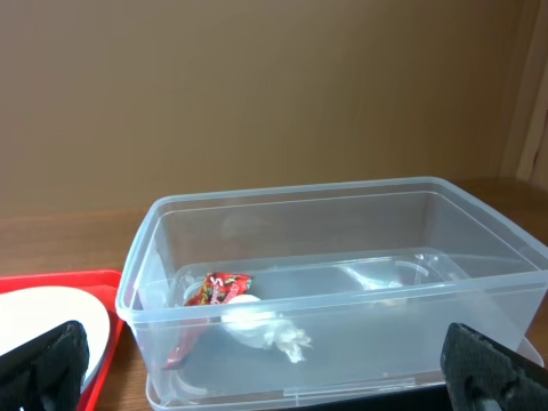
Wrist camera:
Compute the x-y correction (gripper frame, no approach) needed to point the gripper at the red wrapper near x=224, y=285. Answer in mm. The gripper should go 44 millimeters to the left and 169 millimeters down.
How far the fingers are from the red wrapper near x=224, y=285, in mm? 302 millimeters in a straight line.
